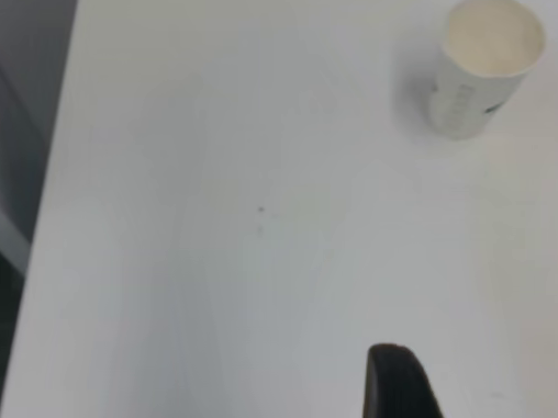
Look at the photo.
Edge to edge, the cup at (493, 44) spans 0.075 meters.
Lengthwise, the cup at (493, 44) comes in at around 0.126 meters.
